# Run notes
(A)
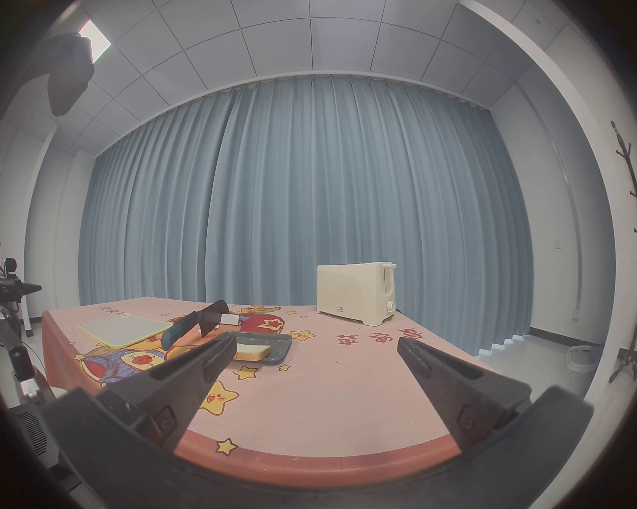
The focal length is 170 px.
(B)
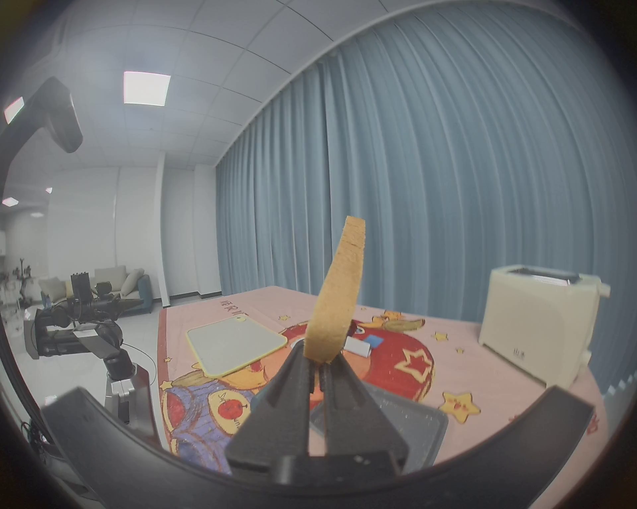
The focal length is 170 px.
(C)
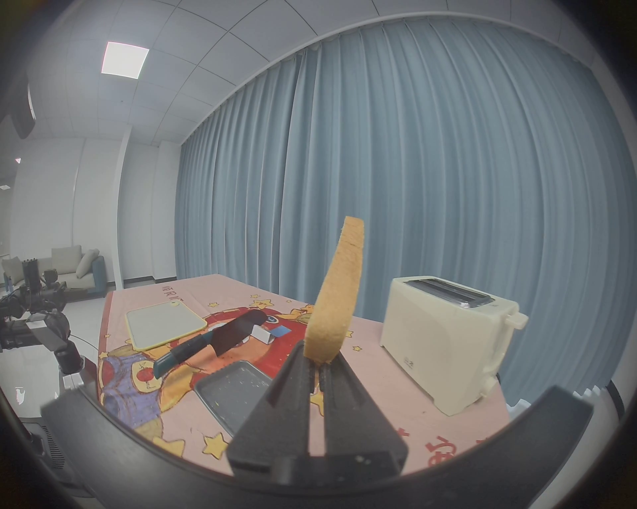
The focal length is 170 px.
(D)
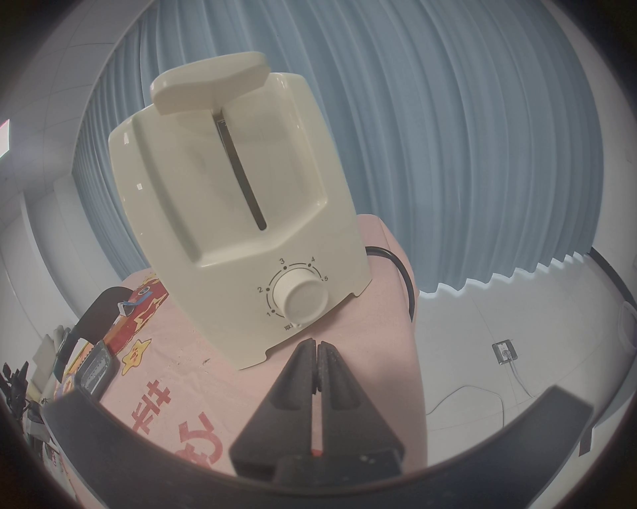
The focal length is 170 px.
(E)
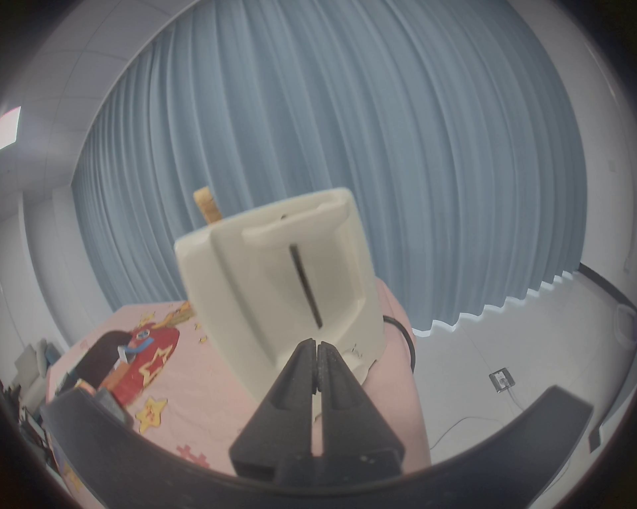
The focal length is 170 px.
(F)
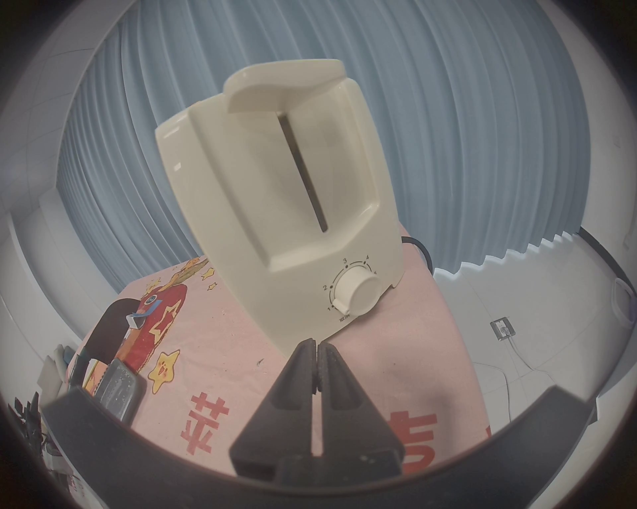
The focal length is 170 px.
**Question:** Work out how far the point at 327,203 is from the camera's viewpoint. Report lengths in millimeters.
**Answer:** 92 millimetres

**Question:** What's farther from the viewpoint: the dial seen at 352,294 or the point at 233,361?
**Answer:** the point at 233,361

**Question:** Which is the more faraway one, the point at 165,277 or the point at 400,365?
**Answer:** the point at 165,277

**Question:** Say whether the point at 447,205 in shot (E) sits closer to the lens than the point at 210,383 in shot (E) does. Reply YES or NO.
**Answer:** NO

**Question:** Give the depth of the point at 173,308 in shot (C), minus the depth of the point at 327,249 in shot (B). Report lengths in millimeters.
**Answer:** -826 millimetres

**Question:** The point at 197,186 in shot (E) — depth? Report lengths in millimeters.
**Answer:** 824 millimetres

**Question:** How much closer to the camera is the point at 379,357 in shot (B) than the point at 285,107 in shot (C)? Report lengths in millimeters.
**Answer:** 850 millimetres

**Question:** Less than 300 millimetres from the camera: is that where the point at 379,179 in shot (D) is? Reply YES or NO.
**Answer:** NO

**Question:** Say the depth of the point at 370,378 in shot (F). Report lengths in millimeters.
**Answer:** 92 millimetres

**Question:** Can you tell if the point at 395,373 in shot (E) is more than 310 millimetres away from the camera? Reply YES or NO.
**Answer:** NO

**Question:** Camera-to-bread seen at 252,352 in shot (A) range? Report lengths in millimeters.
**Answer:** 217 millimetres

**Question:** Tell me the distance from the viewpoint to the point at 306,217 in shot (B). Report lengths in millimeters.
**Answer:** 1395 millimetres

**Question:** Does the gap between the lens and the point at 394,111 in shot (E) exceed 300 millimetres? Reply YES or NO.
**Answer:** YES

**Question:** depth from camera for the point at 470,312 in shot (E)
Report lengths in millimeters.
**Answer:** 809 millimetres

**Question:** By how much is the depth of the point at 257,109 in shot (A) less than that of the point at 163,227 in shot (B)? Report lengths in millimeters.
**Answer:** 1451 millimetres

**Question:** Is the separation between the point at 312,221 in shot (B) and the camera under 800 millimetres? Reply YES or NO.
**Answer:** NO

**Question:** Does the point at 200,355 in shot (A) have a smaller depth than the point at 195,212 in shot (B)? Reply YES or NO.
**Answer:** YES

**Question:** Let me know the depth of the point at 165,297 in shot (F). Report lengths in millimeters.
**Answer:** 294 millimetres

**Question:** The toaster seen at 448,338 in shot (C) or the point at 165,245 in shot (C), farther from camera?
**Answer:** the point at 165,245 in shot (C)

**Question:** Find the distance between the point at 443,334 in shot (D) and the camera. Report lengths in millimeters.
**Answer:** 717 millimetres

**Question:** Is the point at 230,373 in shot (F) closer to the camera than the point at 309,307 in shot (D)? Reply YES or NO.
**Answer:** NO

